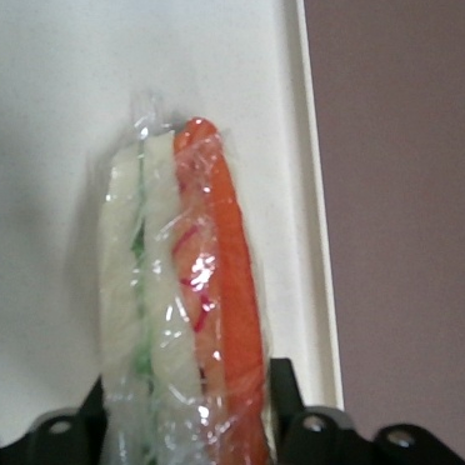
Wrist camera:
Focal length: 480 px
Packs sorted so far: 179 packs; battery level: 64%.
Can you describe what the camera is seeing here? A sandwich wrapped in clear plastic lies on a white, tray-like surface with a raised edge. Black gripper parts are visible at the bottom of the view, on both sides of the sandwich. A plain brownish-purple surface fills the right side.
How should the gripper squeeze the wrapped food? Gently, to avoid crushing it.
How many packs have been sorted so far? So far, 179 packs have been sorted.
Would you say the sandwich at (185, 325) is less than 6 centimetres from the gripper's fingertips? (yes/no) Yes.
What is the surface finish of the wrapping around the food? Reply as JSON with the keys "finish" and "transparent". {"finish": "shiny and wrinkled", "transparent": true}
